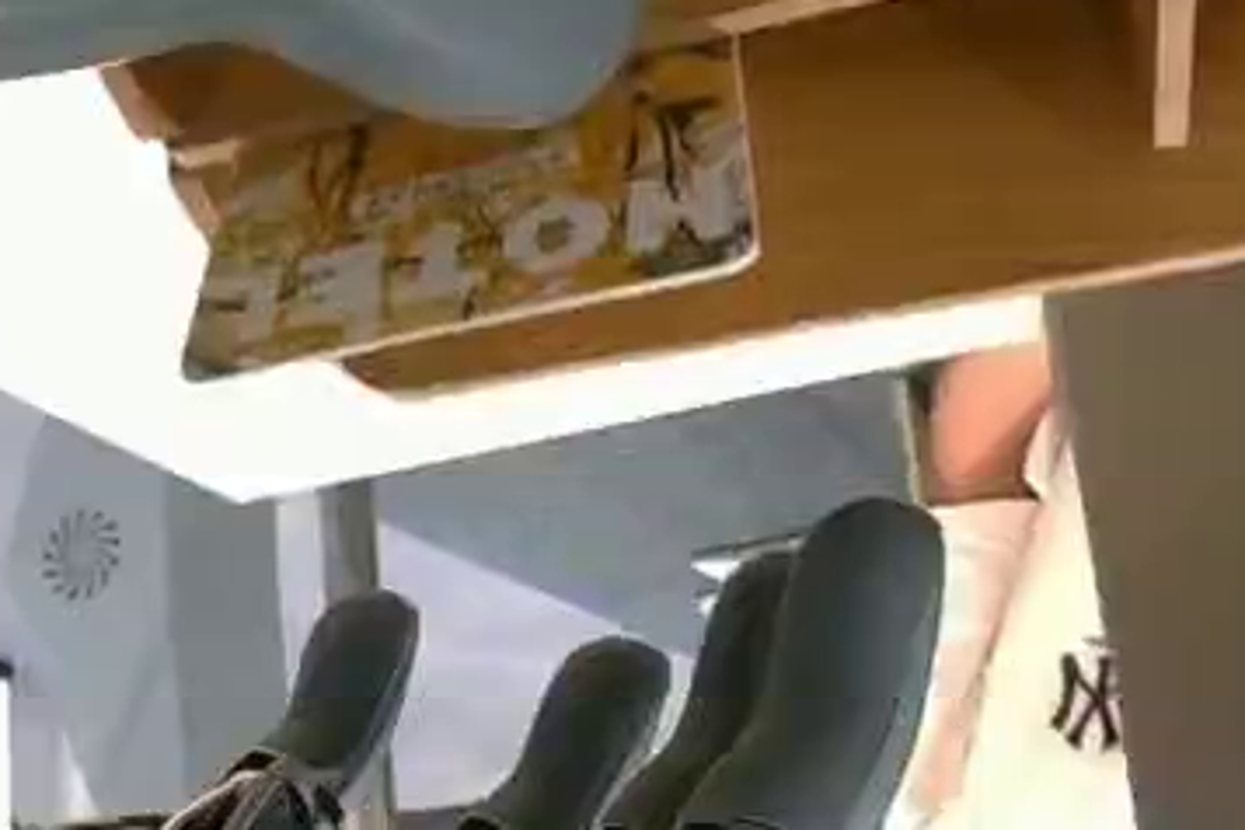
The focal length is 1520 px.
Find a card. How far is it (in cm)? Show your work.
Position in the image: (472, 207)
Edge pixels: (206, 265), (752, 150)
Size in pixels = sqrt((752 - 206)**2 + (265 - 150)**2) = 558 px
Real size ~ 5.4 cm
Depth = focal length * real size / size in pixels = 1520 * 5.4 / 558 = 14.7 cm
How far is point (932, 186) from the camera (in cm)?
16.4
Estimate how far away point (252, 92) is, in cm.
15.2
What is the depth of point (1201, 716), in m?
0.27
